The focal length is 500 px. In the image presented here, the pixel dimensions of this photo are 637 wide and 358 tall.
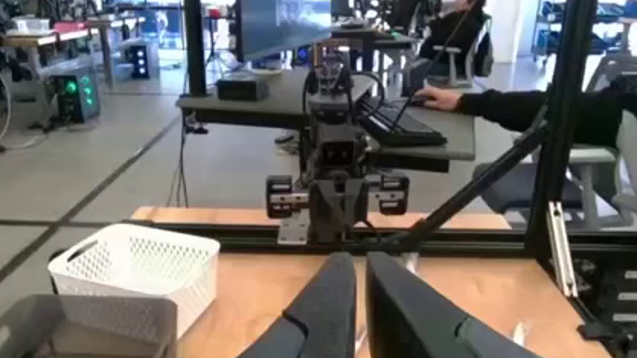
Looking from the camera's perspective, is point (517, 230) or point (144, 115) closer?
point (517, 230)

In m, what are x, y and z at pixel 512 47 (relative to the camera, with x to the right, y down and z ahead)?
(2.073, -1.400, 5.313)

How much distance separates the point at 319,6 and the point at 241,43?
576 millimetres

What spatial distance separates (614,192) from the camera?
2050 mm

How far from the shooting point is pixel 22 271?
2251mm

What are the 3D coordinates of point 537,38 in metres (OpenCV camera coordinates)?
(2.300, -1.476, 5.235)

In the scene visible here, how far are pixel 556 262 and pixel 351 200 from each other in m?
0.391

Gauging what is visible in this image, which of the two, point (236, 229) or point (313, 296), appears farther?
point (236, 229)

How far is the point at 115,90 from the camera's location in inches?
218.85

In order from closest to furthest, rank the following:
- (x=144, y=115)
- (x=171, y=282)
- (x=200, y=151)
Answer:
(x=171, y=282) < (x=200, y=151) < (x=144, y=115)

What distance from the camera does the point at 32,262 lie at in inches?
91.47

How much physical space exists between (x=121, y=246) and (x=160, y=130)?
384.2cm

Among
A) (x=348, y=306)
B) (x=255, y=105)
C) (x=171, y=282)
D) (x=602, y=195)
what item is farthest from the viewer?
(x=602, y=195)

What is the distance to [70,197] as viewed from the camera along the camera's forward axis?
305.5cm

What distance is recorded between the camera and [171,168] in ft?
11.549

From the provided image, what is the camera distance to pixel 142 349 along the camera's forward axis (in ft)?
1.962

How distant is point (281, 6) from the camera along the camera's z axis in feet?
4.382

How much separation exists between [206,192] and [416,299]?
3.113m

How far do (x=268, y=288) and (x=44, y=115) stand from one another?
173.04 inches

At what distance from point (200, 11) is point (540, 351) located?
1110 mm

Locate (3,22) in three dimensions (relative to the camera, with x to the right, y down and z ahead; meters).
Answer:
(-2.750, -1.370, 4.229)

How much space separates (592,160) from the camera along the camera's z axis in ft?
6.333

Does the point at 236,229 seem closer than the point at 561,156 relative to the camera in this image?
No
